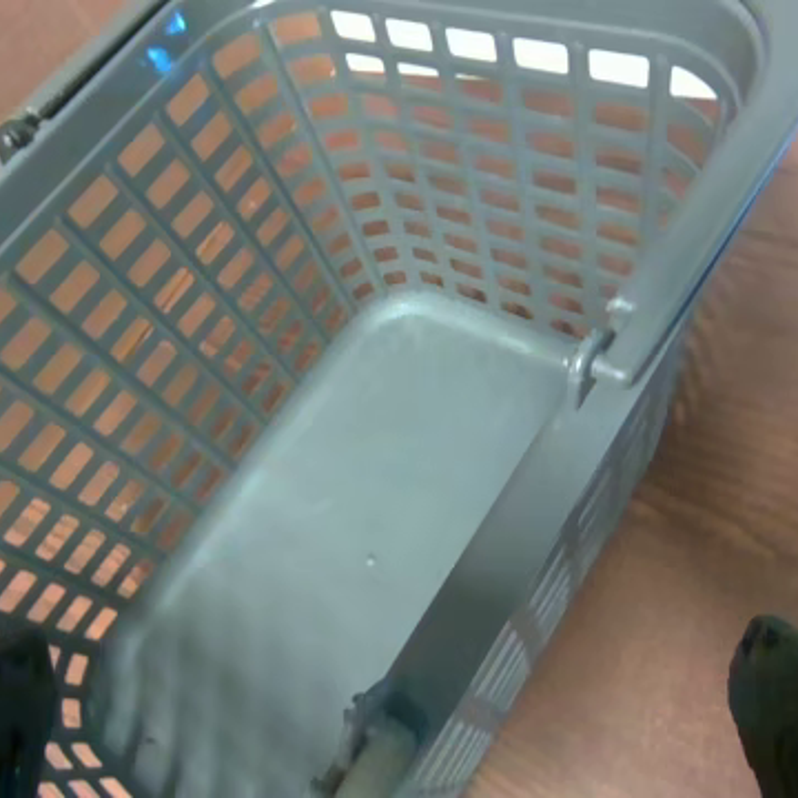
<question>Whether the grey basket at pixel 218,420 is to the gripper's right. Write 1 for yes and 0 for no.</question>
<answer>0</answer>
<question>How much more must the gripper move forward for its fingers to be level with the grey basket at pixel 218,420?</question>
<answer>33.9cm.</answer>
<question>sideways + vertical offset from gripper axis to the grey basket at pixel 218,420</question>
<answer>Left 11.0cm, down 14.2cm.</answer>
